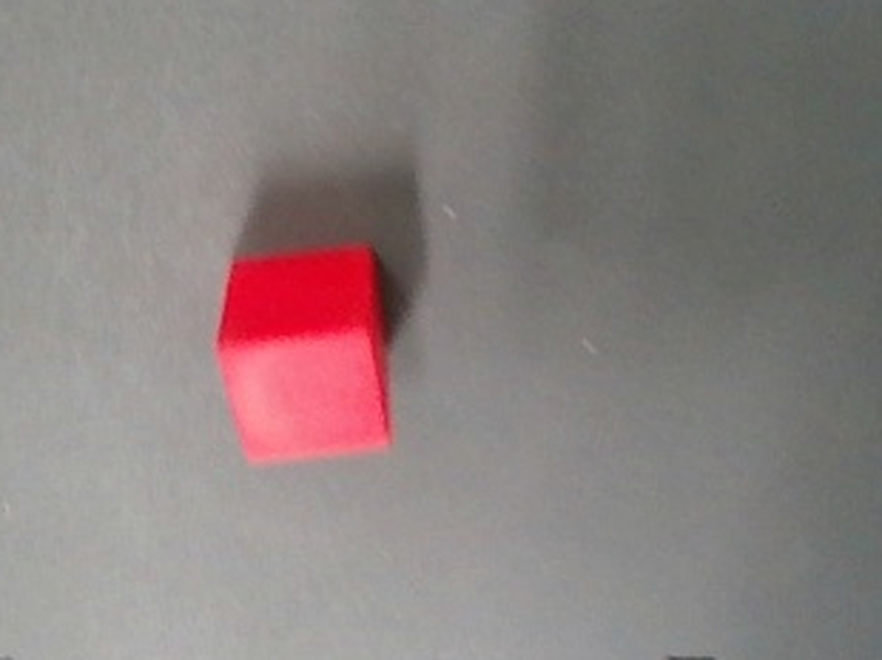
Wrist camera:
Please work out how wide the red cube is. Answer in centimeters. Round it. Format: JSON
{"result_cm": 4}
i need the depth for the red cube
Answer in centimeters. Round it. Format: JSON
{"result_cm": 24}
